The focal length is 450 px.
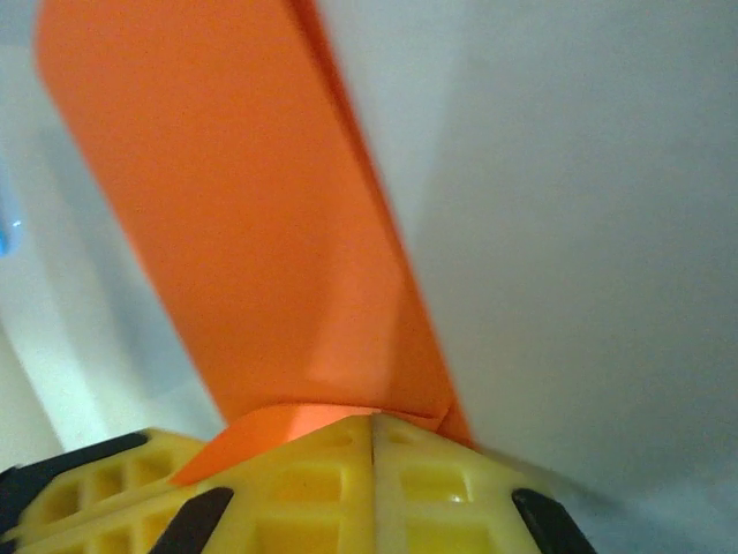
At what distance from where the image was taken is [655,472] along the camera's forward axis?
0.059 metres

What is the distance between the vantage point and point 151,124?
0.111m

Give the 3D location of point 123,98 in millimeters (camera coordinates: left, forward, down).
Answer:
(62, 115, -46)

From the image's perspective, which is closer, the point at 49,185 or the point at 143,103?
the point at 143,103

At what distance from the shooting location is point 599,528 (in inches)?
2.70

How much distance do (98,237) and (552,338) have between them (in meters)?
0.178

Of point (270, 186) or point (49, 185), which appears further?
point (49, 185)

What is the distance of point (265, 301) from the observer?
10.7 cm

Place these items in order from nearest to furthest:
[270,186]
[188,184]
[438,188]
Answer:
[438,188]
[270,186]
[188,184]

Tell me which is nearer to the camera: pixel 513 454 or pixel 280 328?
pixel 513 454

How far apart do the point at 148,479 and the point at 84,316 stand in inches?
5.60

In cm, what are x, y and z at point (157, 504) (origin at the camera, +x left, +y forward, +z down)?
(5.5, 11.9, 6.0)

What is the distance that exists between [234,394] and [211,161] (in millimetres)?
73

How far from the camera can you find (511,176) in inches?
2.30

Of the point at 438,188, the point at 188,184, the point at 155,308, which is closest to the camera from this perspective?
the point at 438,188

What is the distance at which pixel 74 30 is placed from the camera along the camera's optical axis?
0.389 ft

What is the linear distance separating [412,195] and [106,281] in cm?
17.0

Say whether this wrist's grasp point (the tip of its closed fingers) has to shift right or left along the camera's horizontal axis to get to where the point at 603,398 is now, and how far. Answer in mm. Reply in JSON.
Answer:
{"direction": "right", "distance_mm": 31}

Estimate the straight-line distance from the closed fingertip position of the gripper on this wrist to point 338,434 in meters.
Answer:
0.015

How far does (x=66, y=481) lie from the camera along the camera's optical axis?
13.0cm

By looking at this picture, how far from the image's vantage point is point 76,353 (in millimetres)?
292

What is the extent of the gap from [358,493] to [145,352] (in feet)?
0.519

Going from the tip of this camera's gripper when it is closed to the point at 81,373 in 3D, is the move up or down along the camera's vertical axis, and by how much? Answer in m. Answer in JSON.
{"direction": "down", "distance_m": 0.032}

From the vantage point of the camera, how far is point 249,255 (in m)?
0.104

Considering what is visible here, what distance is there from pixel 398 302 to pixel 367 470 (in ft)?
0.089

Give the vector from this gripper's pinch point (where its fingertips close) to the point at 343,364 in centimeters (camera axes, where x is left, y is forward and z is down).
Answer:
(0.6, 0.1, -1.5)

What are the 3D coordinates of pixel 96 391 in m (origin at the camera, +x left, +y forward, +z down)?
(0.178, 0.296, 0.076)
